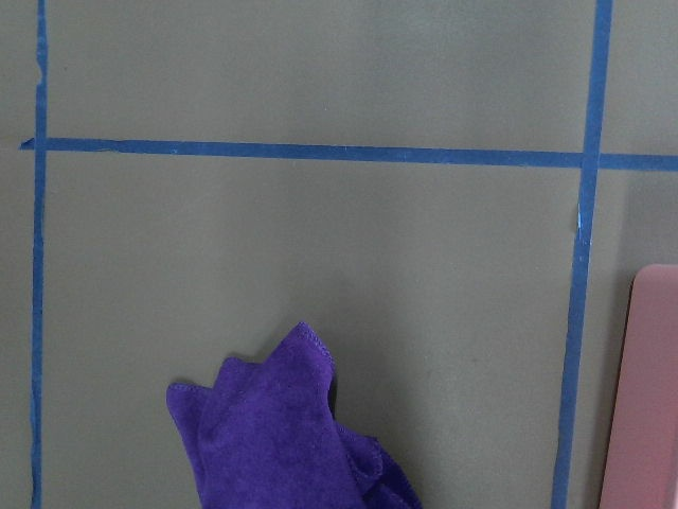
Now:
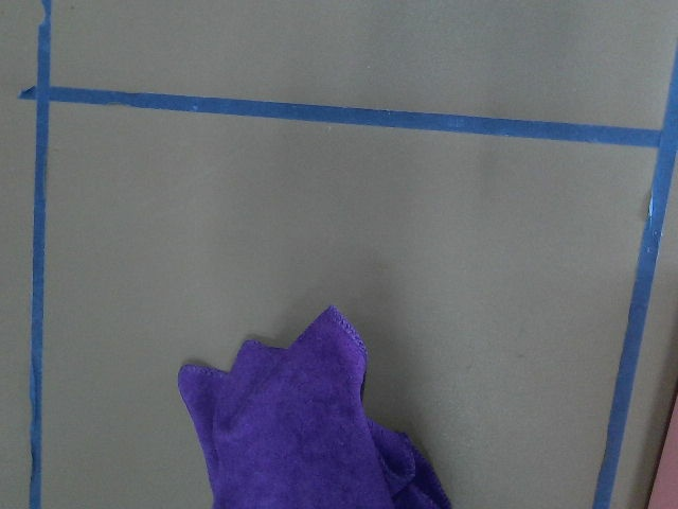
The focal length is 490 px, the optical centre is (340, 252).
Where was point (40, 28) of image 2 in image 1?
[38, 87]
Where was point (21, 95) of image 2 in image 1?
[21, 147]
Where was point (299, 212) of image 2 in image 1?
[270, 239]
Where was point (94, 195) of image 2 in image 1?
[87, 232]
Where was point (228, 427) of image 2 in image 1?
[211, 438]
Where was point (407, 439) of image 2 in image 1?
[376, 442]
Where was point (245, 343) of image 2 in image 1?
[225, 360]
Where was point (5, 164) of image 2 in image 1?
[7, 208]
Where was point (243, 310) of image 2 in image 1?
[223, 330]
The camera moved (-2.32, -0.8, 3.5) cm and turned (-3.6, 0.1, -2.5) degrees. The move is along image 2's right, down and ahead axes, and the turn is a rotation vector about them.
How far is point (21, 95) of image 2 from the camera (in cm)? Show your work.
Match in image 1: (21, 147)
Lens distortion: small
Corrected for the turn = (21, 147) rotated by (3.6, -0.1, 2.5) degrees = (20, 100)
Disparity in y = 100 - 95 = 5 px, too small to triangulate
Depth ≈ 34.0 cm
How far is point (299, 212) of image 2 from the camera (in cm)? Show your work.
Match in image 1: (270, 239)
Lens distortion: small
Corrected for the turn = (270, 239) rotated by (3.6, -0.1, 2.5) degrees = (270, 205)
Disparity in x = 270 - 299 = -29 px
Pixels from centre = 270 - 340 = -70 px
Depth = (focal length · move right - pixels from centre · move ahead) / disparity = (490 · (-2.32) - (-70) · 3.5) / (-29) = (-1136.8 - (-245)) / (-29) = -891.8 / (-29) = 30.8 cm
